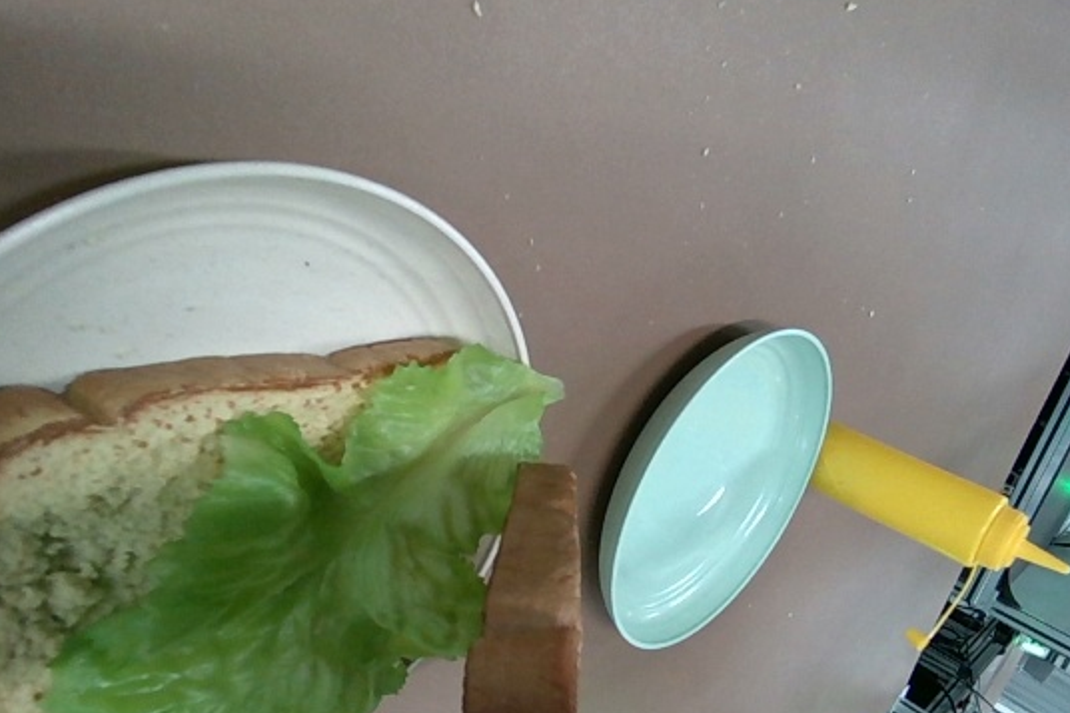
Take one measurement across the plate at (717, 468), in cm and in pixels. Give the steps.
Physical span ≈ 19.8 cm
Opposite edges: (626, 640), (793, 331)
Apparent span = √((793 − 626)² + (640 − 331)²) = 351 px
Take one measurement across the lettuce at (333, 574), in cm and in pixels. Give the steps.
Physical span ≈ 8.5 cm
Opposite edges: (213, 485), (444, 656)
Apparent span = √((444 − 213)² + (656 − 485)²) = 287 px
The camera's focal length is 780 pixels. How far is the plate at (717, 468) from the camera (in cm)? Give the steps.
Distance from the camera = focal length × physical span ÷ apparent span = 780 × 19.8 ÷ 351 = 44.0 cm
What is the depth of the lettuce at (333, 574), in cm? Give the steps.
Distance from the camera = focal length × physical span ÷ apparent span = 780 × 8.5 ÷ 287 = 23.1 cm
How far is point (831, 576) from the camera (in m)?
0.774
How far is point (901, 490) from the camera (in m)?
0.507
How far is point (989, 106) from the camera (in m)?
0.547
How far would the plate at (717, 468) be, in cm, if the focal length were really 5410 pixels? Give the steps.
Distance from the camera = focal length × physical span ÷ apparent span = 5410 × 19.8 ÷ 351 = 305.2 cm
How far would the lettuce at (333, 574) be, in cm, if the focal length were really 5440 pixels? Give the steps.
Distance from the camera = focal length × physical span ÷ apparent span = 5440 × 8.5 ÷ 287 = 161.1 cm
